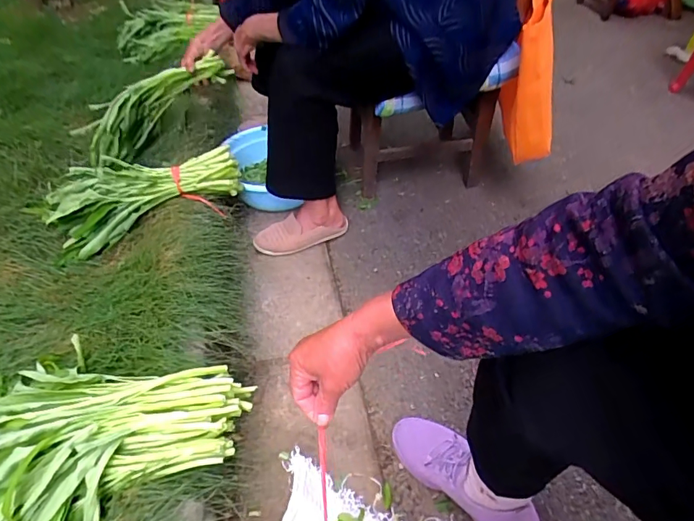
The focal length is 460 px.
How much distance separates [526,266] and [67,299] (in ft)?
2.893

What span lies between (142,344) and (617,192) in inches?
27.23

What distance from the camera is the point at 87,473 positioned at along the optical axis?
566mm

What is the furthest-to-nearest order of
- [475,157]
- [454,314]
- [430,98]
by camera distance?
[475,157] > [430,98] > [454,314]

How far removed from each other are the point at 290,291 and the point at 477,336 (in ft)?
2.293

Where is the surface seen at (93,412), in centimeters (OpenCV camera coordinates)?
(-33.7, 20.2, 61.3)

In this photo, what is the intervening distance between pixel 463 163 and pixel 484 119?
0.148 metres

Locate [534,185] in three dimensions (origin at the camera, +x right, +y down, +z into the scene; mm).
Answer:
(510, -204, 1257)

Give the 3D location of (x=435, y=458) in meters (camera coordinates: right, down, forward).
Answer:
(0.134, 0.300, 0.701)

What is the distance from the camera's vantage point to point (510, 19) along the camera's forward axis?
90.6cm

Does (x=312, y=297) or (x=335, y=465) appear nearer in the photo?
(x=335, y=465)

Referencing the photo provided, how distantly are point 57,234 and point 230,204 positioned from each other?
39.0cm

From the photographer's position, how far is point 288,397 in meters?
0.851

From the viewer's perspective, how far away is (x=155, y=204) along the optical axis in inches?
40.48

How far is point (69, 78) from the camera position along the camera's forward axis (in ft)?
5.146

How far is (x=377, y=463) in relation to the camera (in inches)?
30.20

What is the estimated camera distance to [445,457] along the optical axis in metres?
0.690

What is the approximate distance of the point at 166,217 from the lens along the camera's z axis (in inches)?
38.64

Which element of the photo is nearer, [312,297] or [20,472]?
[20,472]

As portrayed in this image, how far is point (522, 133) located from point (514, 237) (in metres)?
0.715

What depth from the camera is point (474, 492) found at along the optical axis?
0.634 meters

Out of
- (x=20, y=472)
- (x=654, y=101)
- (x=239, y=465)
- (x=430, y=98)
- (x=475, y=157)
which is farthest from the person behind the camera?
(x=654, y=101)

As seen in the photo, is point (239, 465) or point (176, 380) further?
point (239, 465)
